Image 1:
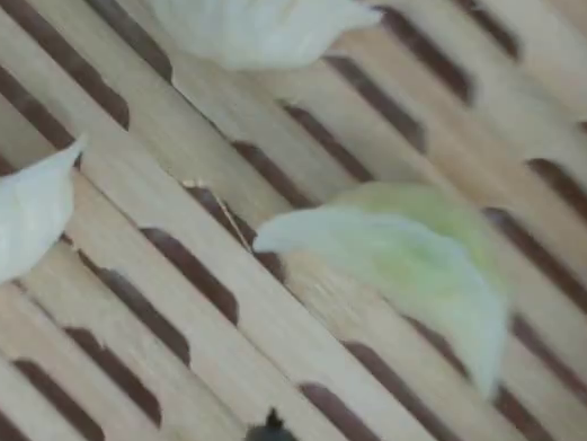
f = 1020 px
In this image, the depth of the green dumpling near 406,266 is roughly 252 millimeters.
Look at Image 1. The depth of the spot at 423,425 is 257 millimeters.
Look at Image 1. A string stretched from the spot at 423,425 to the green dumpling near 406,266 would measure 40 millimeters.
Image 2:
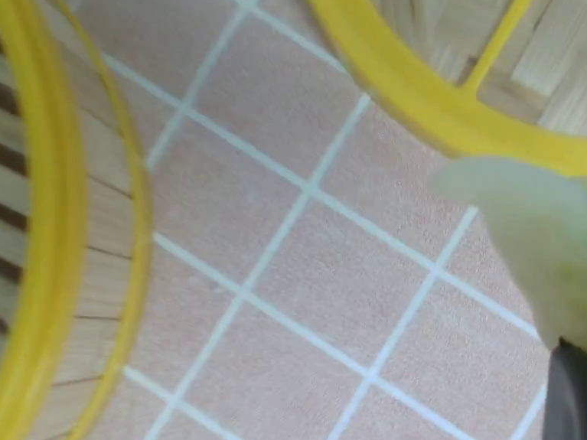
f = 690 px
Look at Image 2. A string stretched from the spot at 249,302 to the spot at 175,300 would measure 24 millimeters.
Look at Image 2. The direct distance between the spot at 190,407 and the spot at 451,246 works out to 97 millimeters.
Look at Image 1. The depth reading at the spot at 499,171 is 264 millimeters.
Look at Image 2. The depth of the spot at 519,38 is 212 millimeters.
